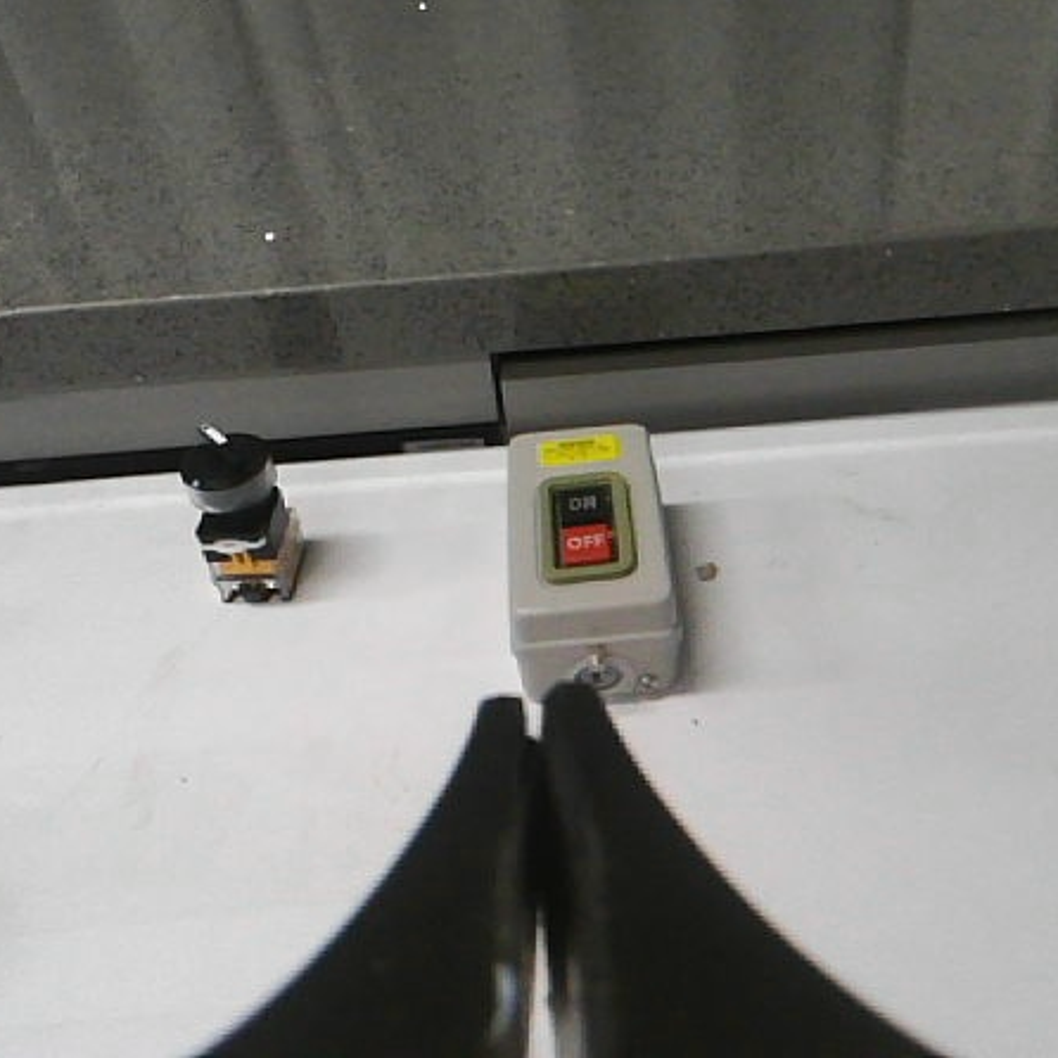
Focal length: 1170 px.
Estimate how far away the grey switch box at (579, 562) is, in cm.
41.2
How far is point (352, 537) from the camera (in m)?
0.504
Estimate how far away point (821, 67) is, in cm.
62.5
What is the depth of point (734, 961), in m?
0.069
